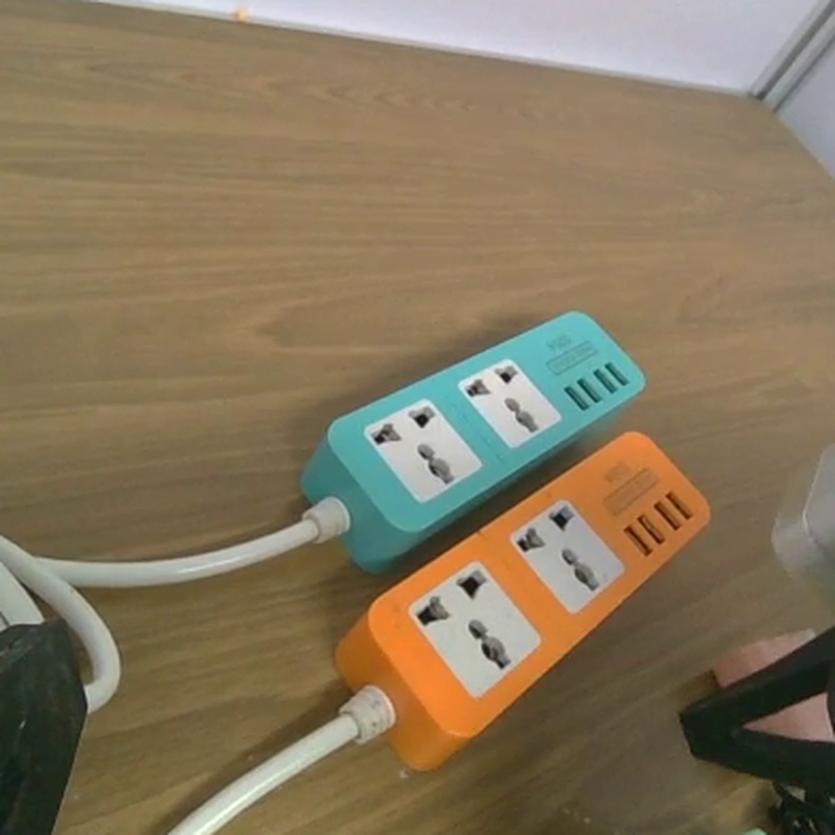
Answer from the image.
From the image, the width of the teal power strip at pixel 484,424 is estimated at 5.0 centimetres.
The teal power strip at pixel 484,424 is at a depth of 31.6 centimetres.
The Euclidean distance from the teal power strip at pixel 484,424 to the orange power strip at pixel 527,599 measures 7.0 centimetres.
